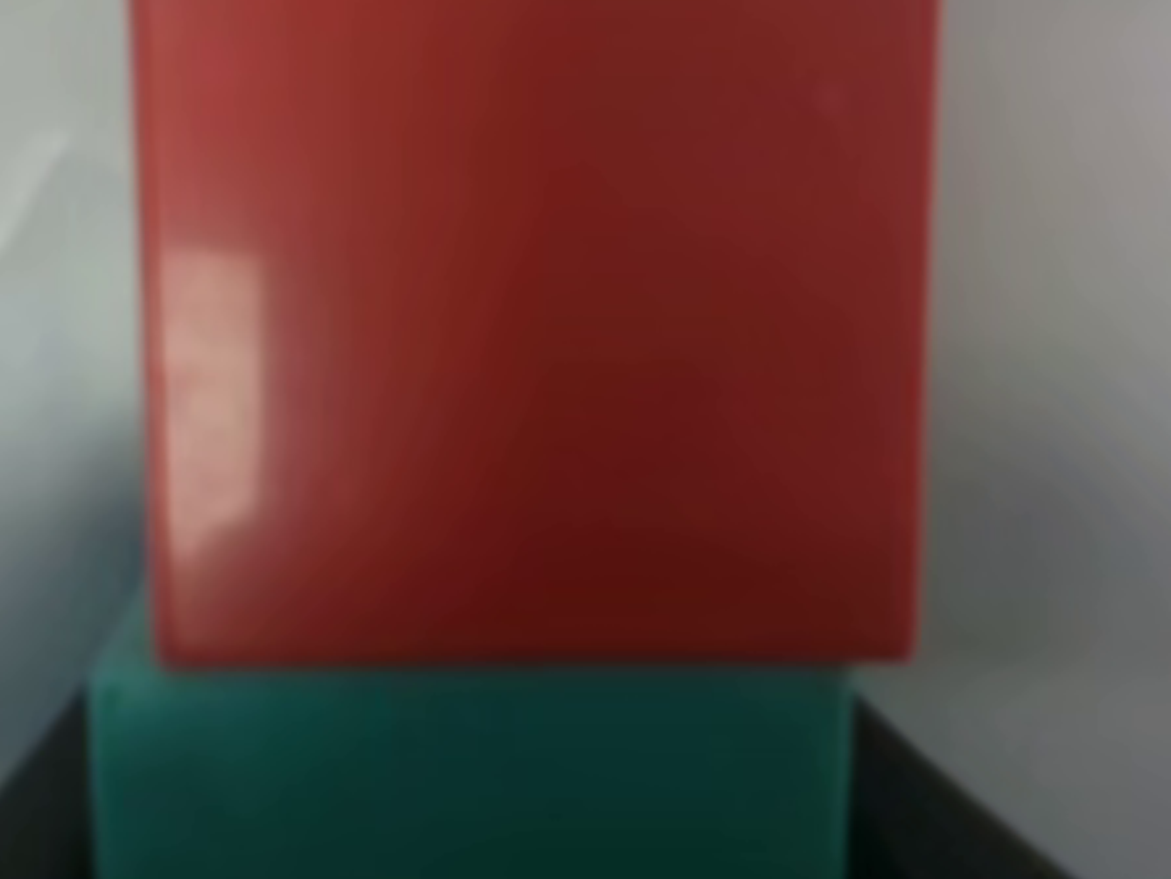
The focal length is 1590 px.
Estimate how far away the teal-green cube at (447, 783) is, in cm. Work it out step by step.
True span: about 4.5 cm
Endpoints: (90, 783), (849, 783)
Apparent span = 849 - 90 = 759 px
Distance = focal length * true span / apparent span = 1590 * 4.5 / 759 = 9.4 cm
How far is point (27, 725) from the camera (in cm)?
12.7
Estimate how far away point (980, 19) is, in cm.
11.3
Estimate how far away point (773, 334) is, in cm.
8.7
